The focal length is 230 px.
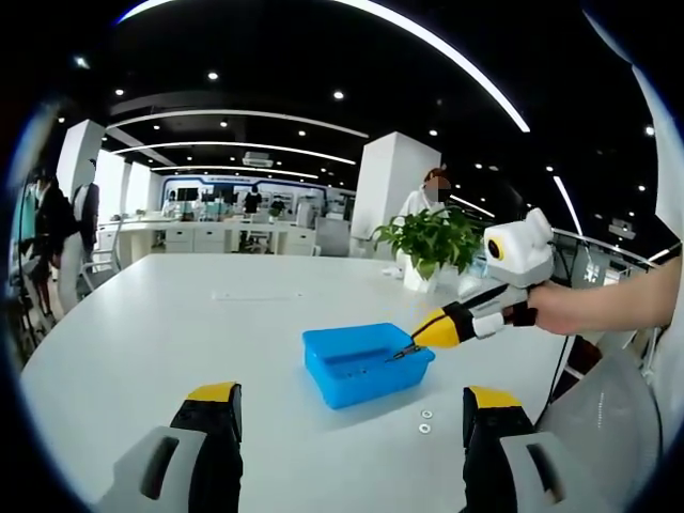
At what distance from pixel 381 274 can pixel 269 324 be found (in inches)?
26.68

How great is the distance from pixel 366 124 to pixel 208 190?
12.801ft

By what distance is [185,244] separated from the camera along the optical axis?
1.997 m

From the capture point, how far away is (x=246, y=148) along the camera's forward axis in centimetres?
403.6

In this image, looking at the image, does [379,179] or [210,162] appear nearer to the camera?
[379,179]

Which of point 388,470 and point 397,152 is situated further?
point 397,152

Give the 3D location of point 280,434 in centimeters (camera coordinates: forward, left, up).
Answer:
(19.4, 8.1, -17.1)

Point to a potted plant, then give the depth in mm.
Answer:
[434, 242], 697 mm

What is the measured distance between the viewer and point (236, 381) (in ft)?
0.849

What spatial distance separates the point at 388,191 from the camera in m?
2.996

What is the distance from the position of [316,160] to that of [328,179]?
1.710 ft

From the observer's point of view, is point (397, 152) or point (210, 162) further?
point (210, 162)

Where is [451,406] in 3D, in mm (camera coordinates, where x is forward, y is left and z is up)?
(267, -141, -186)

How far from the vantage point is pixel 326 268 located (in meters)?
0.969

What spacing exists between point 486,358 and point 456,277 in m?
0.909

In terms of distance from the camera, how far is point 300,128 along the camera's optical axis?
3.414 m

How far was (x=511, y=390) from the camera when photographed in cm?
29.2

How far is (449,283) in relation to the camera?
1.042 meters
